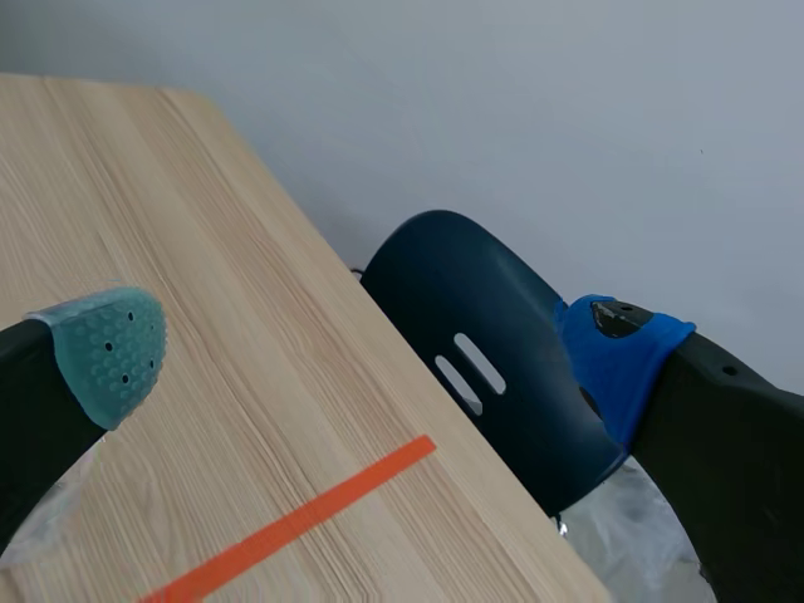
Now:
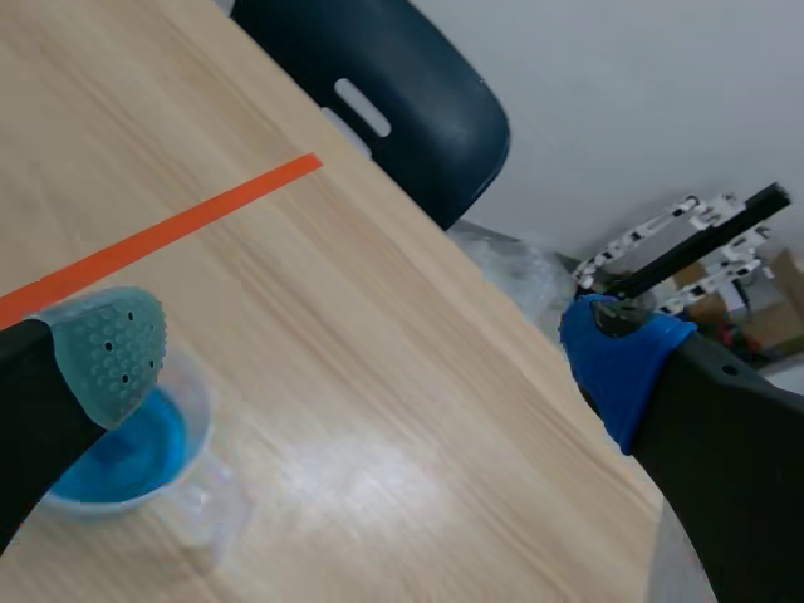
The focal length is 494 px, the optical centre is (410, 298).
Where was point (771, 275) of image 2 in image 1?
out of view
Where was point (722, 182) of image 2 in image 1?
out of view
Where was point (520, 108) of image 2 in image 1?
hidden
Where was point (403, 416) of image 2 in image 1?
out of view
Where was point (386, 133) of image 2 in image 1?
[501, 391]
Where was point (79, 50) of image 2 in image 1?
[232, 334]
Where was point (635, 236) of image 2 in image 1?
hidden
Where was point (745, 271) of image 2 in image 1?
out of view
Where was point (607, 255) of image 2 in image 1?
hidden
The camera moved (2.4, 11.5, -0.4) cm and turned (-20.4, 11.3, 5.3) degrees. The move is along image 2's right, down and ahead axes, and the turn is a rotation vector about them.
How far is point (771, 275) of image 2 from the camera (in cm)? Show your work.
Match in image 1: out of view, so can't triangulate
Depth by eye ≈ 194.4 cm
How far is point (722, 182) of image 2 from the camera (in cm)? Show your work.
Match in image 1: out of view, so can't triangulate
Depth by eye ≈ 156.5 cm
